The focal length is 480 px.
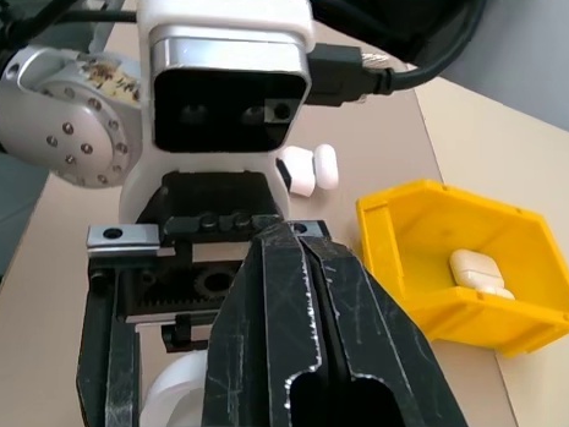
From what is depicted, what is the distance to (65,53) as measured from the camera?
233 mm

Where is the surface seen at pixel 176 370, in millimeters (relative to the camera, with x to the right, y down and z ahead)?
(-24, 35, 107)

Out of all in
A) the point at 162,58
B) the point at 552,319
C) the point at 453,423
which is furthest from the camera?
the point at 552,319

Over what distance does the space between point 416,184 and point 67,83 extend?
0.284m

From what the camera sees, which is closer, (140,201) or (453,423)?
(453,423)

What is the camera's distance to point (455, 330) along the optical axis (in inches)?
15.29

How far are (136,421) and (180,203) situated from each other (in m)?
0.061

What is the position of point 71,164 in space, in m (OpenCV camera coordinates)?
(-0.103, -0.024, 0.228)

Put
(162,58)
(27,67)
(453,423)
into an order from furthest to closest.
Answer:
(27,67)
(162,58)
(453,423)

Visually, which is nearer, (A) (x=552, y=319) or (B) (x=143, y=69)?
(B) (x=143, y=69)

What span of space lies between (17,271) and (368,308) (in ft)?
0.949

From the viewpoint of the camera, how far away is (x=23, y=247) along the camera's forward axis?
1.001 ft

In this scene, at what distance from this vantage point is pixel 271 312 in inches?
2.55

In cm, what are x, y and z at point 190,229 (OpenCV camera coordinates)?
(-2.7, 0.4, 13.5)

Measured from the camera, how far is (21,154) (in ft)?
0.764

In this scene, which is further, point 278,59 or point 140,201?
point 140,201

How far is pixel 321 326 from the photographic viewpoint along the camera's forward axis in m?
0.064

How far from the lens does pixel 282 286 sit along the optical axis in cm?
6.9

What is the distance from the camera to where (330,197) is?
459 mm

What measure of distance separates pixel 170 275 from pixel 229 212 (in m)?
0.027

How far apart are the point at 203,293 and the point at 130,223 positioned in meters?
0.042

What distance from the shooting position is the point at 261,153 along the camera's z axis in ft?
0.503
